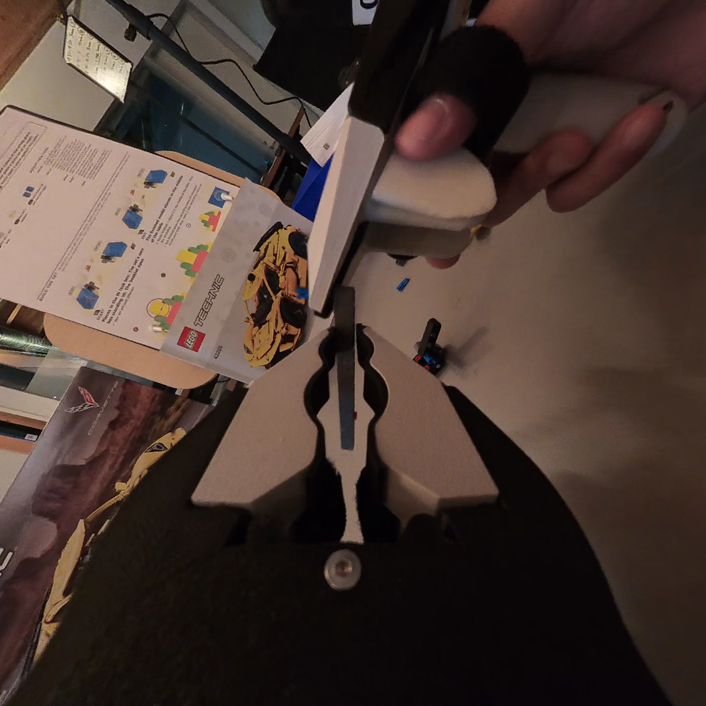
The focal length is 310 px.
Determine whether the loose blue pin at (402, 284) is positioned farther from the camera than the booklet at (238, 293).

no

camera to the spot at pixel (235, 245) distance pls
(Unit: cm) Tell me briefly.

42.1 centimeters or so.

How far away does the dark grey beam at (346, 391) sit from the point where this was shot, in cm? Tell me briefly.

The depth is 14.6 centimeters.

